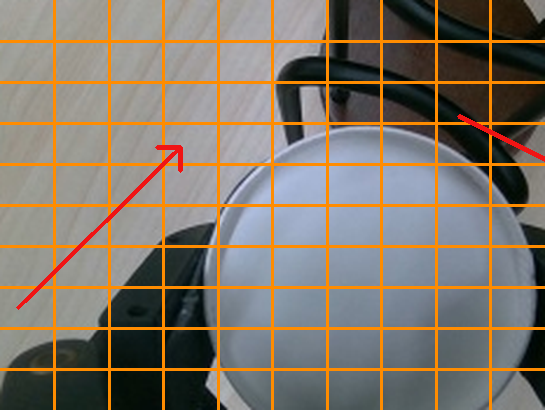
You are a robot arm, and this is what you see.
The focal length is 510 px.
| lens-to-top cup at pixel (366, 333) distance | 0.081 m |
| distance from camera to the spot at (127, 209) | 0.247 m |
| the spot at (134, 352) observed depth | 0.070 m |
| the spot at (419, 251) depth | 0.082 m |
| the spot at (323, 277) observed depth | 0.083 m |
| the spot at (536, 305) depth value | 0.083 m |
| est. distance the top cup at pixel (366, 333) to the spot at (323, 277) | 0.011 m |
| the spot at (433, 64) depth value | 0.232 m |
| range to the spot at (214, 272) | 0.085 m |
